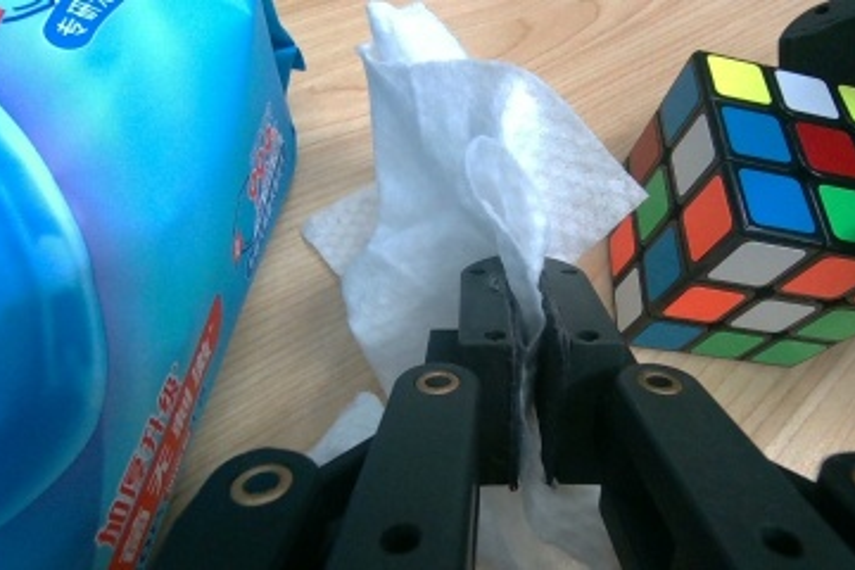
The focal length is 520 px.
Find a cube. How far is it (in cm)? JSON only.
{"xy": [775, 162], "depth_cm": 10.9}
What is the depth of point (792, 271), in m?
0.11
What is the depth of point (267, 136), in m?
0.12
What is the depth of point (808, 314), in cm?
12.2
